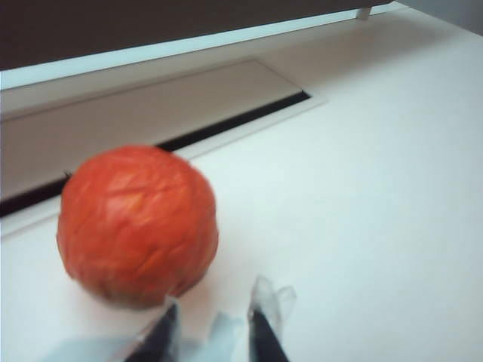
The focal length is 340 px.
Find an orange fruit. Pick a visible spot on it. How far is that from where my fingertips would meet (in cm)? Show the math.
Where the fingertips would meet: at (214, 319), depth ≈ 9.5 cm
Orange fruit: at (138, 231), depth ≈ 13.2 cm
Forward = object depth - fingertip depth = 13.2 - 9.5 = 3.7 cm
Right of the fingertips ≈ -3.3 cm
Down from the fingertips ≈ -1.9 cm
Total distance = √(forward² + right² + down²) = √(3.7² + (-3.3)² + (-1.9)²) = 5.3 cm
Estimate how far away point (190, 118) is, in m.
0.297
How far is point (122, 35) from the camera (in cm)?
31.6
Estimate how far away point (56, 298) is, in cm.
17.1
